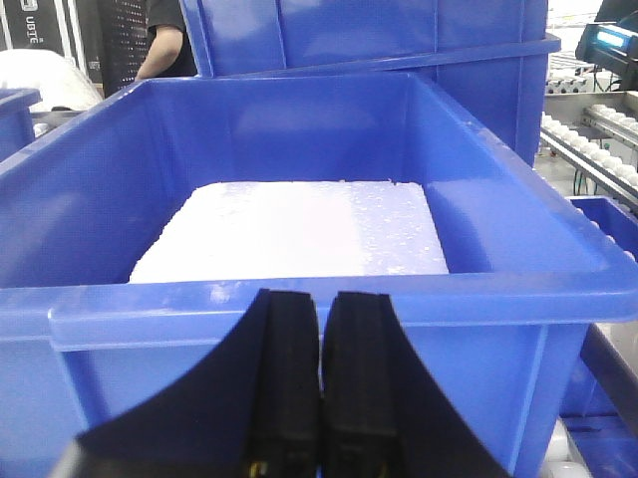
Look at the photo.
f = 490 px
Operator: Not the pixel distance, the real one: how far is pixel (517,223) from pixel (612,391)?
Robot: 168 millimetres
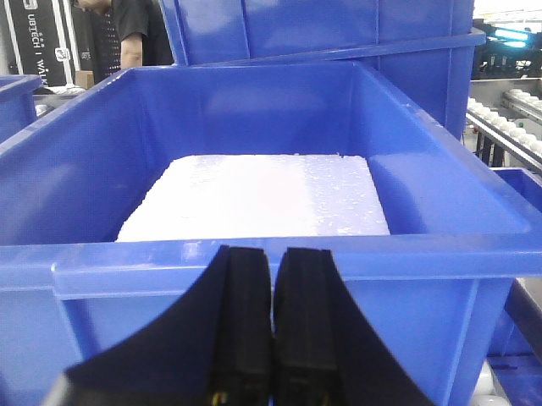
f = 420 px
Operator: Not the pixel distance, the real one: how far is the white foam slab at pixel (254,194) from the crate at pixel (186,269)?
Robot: 253 millimetres
